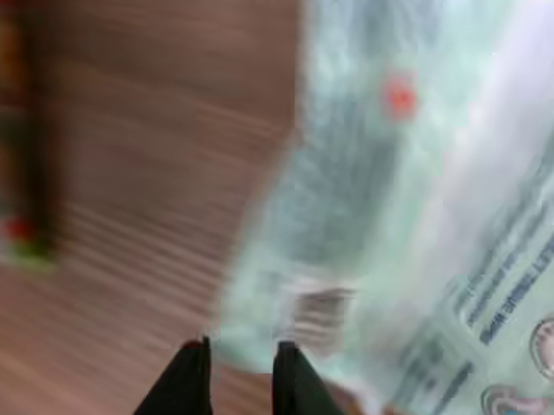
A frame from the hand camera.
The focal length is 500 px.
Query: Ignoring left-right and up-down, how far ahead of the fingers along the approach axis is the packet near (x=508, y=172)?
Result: It's 1.9 centimetres.
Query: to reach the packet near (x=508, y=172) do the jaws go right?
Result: Yes.
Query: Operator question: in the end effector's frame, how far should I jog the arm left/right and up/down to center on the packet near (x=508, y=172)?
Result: Go 5.3 centimetres right and 3.2 centimetres up.
